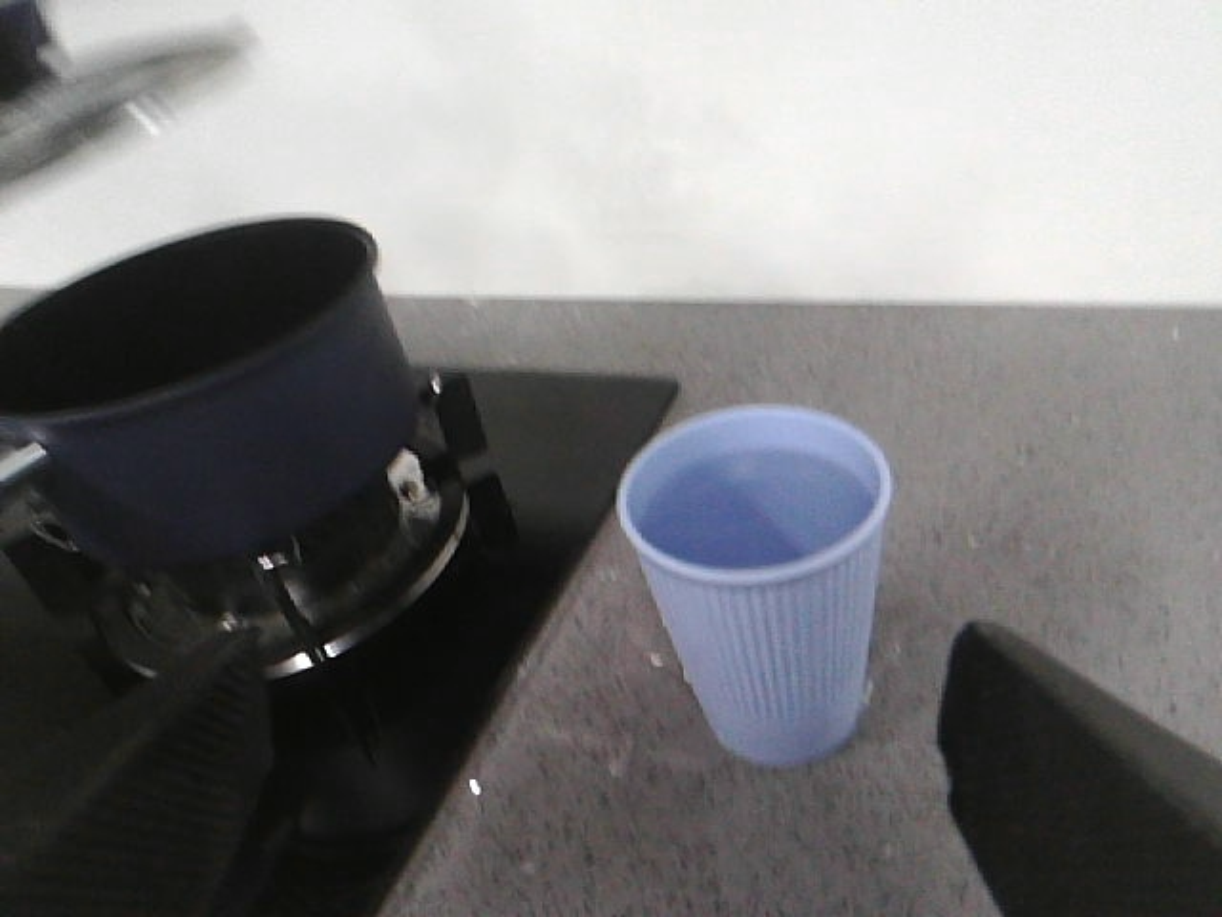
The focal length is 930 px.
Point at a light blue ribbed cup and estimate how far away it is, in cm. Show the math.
Position in the image: (753, 507)
Opposite edges: (720, 740), (766, 405)
Size in the image = √((766 − 720)² + (740 − 405)²) = 338 px
Physical size ≈ 11.9 cm
Distance from the camera = focal length × physical size / size in the image = 930 × 11.9 / 338 = 32.7 cm
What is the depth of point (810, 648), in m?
0.278
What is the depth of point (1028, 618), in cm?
36.0
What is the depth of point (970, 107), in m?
0.481
